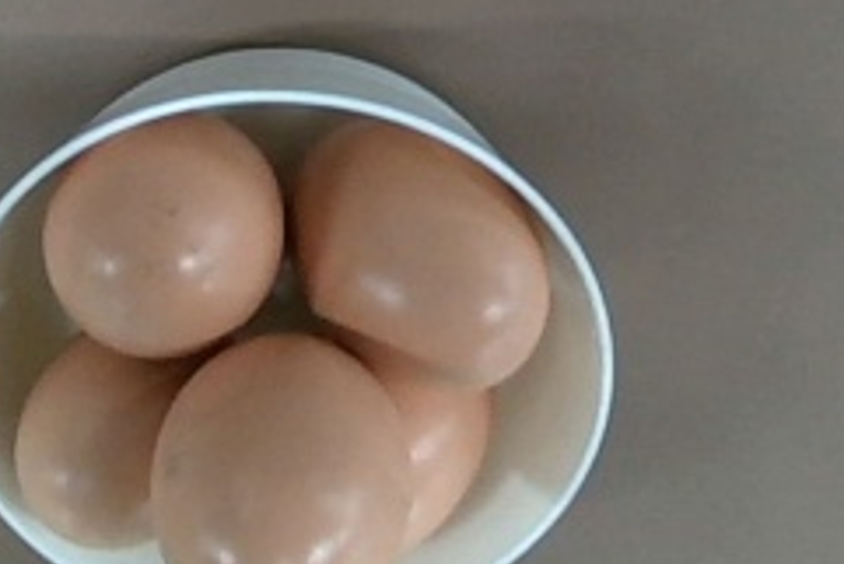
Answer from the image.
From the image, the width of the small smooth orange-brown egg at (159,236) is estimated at 4.2 centimeters.
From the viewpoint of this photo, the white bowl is 25.4 centimeters away.
